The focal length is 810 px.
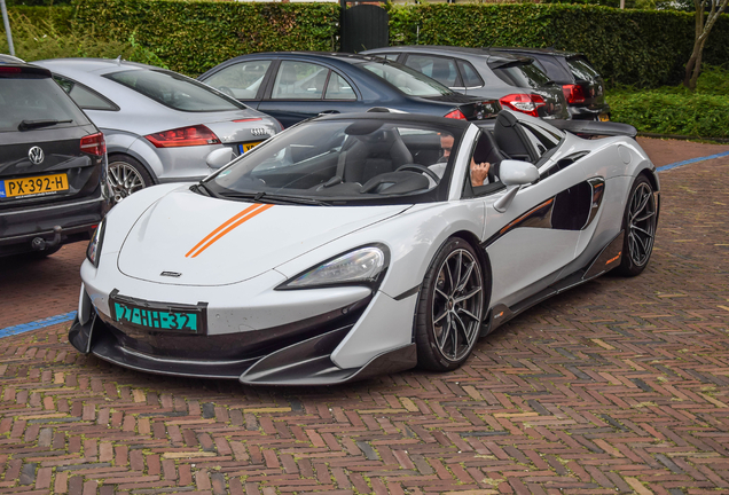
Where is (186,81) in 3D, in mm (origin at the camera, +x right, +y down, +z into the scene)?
(-1774, -1649, 8062)

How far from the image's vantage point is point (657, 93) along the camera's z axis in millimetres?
17844

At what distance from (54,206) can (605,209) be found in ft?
12.0

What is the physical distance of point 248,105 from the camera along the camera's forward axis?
8805 millimetres

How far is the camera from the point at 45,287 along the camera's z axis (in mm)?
5773

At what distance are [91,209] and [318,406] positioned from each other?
2653 millimetres

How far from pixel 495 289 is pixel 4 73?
11.4ft

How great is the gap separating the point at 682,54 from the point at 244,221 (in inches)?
908

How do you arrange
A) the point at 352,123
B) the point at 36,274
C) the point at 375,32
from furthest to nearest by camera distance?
the point at 375,32 > the point at 36,274 > the point at 352,123

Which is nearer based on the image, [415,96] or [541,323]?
[541,323]

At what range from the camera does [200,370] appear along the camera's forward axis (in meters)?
3.60

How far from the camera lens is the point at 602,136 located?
642 cm

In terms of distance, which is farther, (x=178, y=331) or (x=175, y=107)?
(x=175, y=107)

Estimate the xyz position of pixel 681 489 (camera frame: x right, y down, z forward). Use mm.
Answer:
(1169, 894, 2988)

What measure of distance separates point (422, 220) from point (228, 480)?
1.57 metres

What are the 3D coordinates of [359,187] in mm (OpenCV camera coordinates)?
(-28, -327, 4398)

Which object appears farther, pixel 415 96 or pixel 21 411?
pixel 415 96

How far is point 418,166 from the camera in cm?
449

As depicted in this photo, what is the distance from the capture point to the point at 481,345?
180 inches

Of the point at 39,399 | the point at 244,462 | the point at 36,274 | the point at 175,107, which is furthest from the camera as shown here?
the point at 175,107

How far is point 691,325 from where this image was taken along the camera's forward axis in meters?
4.95

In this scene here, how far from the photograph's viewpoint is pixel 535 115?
9.66m

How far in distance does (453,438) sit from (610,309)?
229cm
